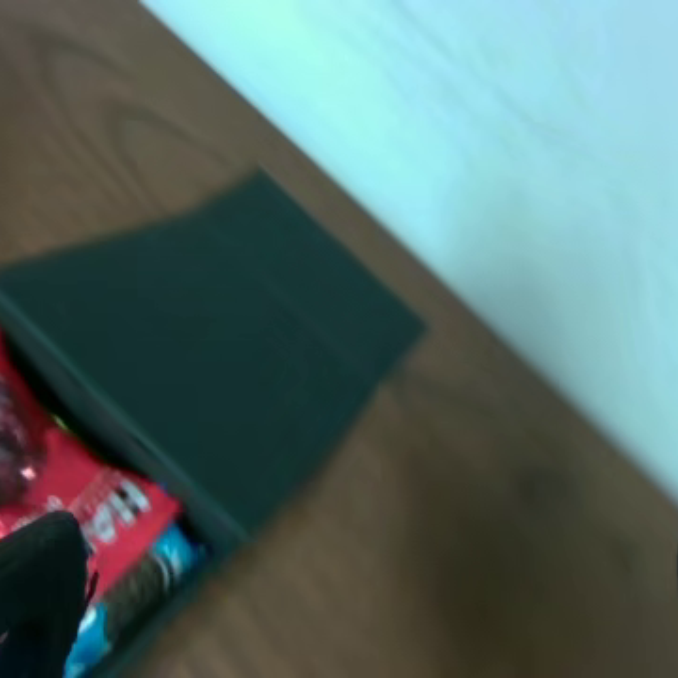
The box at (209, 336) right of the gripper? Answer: No.
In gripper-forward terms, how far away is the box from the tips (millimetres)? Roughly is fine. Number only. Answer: 288
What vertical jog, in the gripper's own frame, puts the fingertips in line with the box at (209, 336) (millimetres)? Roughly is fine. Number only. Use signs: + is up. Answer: -94
